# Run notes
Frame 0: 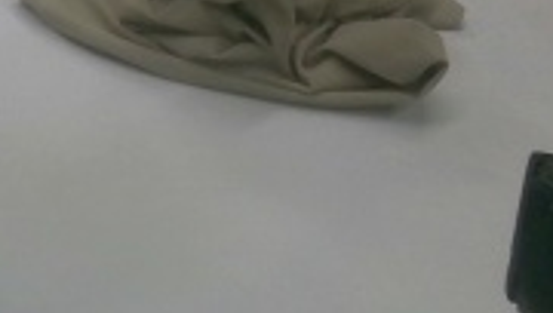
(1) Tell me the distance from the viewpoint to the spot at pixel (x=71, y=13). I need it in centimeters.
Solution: ~32.0 cm.
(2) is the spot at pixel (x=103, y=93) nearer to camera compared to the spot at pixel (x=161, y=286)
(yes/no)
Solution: No.
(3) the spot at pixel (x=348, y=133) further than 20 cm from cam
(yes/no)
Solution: Yes.
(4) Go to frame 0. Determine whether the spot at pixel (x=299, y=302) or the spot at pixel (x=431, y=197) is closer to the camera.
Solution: The spot at pixel (x=299, y=302).
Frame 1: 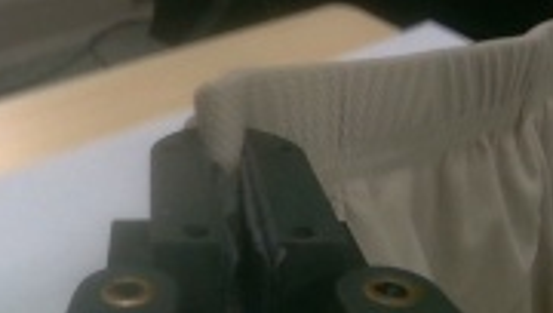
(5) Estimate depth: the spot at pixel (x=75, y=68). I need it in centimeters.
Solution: ~177.6 cm.
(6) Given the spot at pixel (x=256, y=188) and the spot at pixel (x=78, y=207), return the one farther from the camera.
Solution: The spot at pixel (x=78, y=207).
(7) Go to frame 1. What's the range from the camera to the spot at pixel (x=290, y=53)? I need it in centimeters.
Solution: ~62.9 cm.
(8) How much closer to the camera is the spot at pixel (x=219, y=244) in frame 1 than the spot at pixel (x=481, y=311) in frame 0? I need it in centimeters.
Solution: 14.2 cm.
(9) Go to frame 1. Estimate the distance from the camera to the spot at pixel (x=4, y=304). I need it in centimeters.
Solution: ~31.3 cm.
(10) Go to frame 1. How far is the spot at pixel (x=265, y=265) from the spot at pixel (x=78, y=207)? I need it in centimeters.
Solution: ~32.1 cm.
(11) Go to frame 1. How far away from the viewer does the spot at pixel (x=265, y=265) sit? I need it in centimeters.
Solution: ~8.1 cm.
